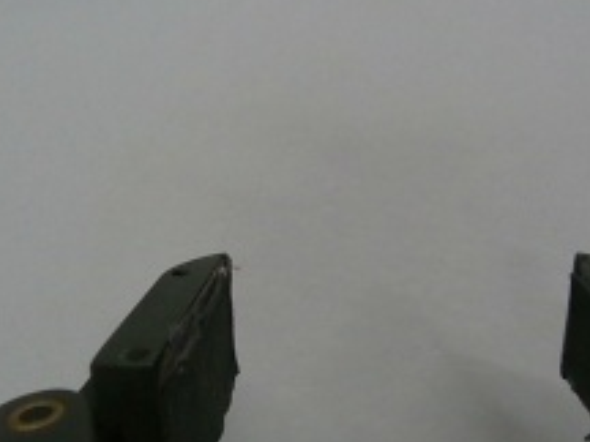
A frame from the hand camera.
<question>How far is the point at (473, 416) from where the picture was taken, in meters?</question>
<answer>0.117 m.</answer>
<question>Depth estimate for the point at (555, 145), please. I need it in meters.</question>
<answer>0.153 m.</answer>
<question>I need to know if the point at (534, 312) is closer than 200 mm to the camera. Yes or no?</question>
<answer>Yes.</answer>
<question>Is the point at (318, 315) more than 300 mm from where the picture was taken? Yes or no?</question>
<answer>No.</answer>
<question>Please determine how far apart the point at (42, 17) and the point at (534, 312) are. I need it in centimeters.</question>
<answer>17.7 cm.</answer>
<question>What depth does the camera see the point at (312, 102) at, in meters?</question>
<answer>0.171 m.</answer>
